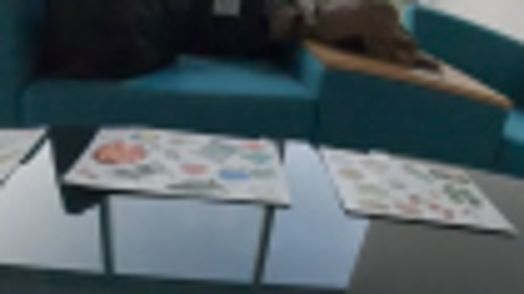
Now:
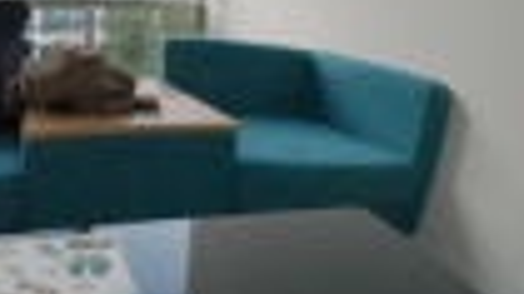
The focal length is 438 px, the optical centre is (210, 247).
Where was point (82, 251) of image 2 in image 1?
[448, 182]
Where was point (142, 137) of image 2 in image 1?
[430, 91]
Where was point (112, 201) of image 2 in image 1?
[395, 147]
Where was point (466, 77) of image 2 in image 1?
out of view
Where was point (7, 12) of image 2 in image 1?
out of view
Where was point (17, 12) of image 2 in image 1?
out of view
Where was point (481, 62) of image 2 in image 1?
out of view
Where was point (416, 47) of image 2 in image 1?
out of view
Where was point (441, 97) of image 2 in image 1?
out of view
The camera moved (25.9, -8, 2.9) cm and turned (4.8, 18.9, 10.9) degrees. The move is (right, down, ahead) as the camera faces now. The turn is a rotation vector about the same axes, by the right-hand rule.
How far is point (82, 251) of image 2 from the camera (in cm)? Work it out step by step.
In image 1: (448, 182)
Lens distortion: too large to triangulate
Depth ≈ 51.6 cm
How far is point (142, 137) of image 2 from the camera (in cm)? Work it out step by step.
In image 1: (430, 91)
Lens distortion: too large to triangulate
Depth ≈ 86.1 cm
